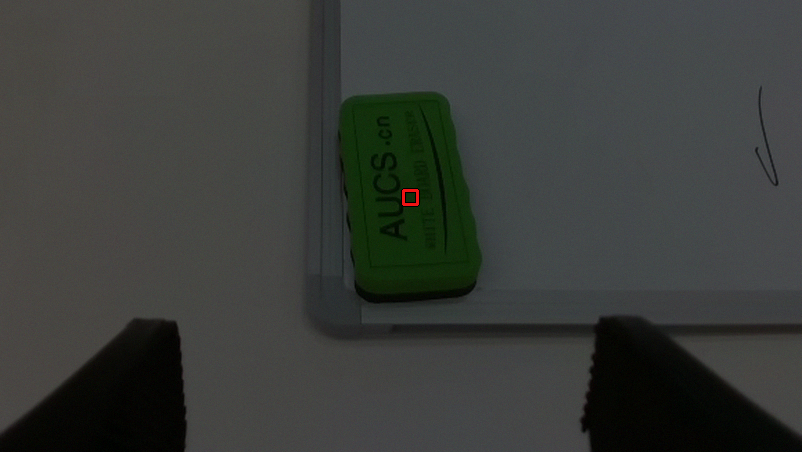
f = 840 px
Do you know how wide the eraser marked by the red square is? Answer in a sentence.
A grasp on the eraser marked by the red square requires a jaw opening of about 6.1 centimeters.
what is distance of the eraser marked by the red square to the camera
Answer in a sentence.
The estimated depth of the eraser marked by the red square from the camera is 41.3 centimeters.
